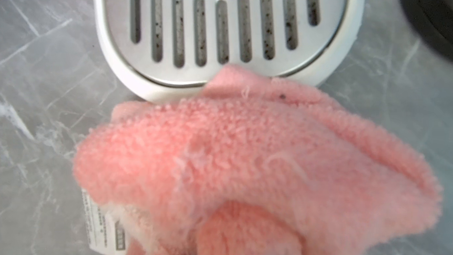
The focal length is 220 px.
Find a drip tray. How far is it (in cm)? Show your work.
Position in the image: (141, 89)
Edge pixels: (95, 14), (363, 14)
Size in the image = 363 − 95 = 268 px
Actual size ≈ 12.1 cm
Distance = focal length × actual size / size in the image = 220 × 12.1 / 268 = 9.9 cm
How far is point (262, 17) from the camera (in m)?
0.100
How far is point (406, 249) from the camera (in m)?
0.105
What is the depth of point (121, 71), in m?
0.100
